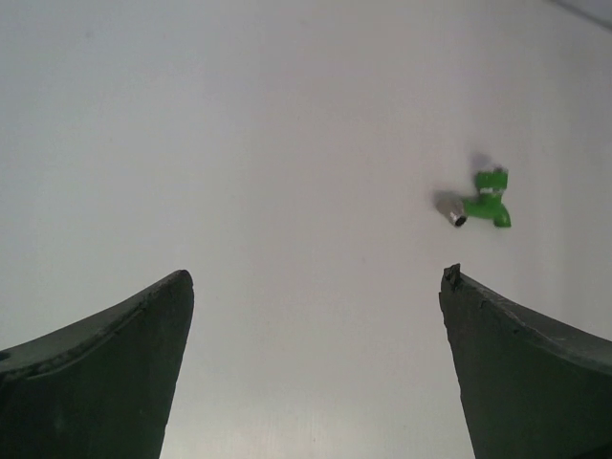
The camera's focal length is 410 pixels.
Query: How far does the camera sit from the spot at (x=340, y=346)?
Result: About 17 inches
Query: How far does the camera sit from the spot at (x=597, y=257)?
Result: About 25 inches
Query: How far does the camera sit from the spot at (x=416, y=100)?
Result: About 20 inches
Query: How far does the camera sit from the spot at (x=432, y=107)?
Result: About 21 inches
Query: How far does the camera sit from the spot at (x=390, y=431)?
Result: About 18 inches
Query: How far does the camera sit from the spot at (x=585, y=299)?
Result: About 24 inches
